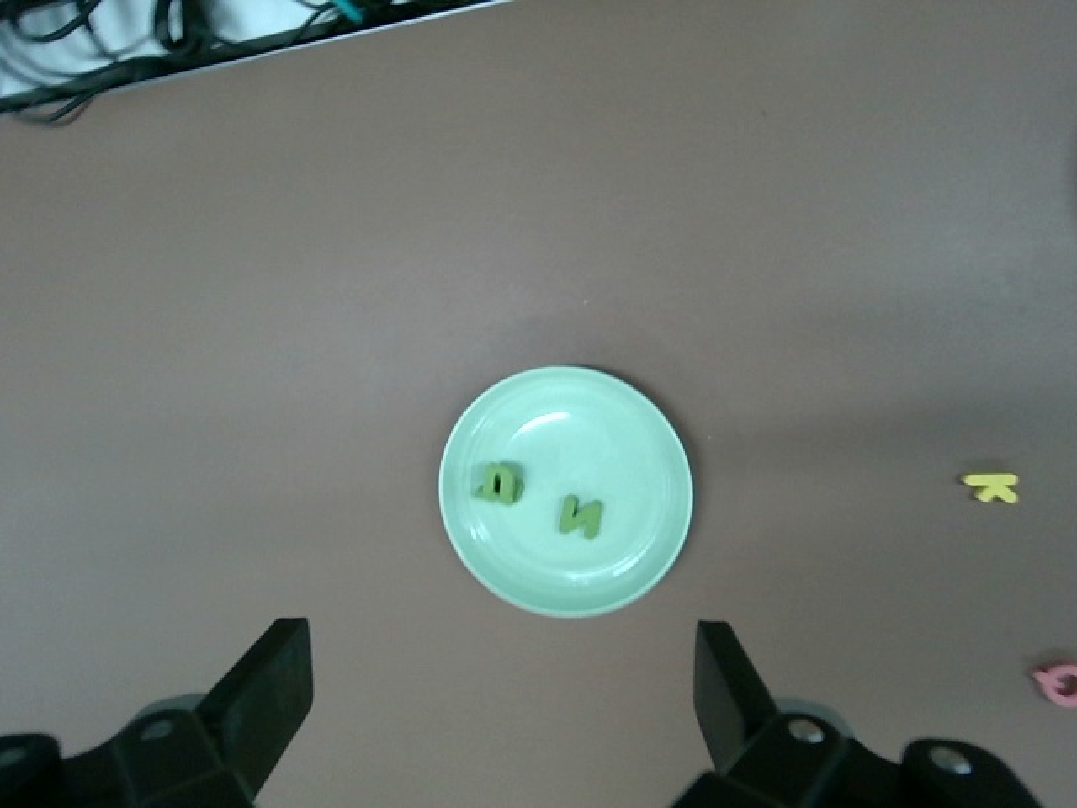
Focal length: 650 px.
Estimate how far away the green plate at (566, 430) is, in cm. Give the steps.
Real span ≈ 19.8 cm
Opposite edges: (440, 492), (692, 492)
Span in the image = 692 − 440 = 252 px
Distance from the camera = focal length × real span / span in the image = 650 × 19.8 / 252 = 51.1 cm
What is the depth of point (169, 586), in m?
0.61
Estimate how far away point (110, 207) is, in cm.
57.4
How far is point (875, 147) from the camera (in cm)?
46.3
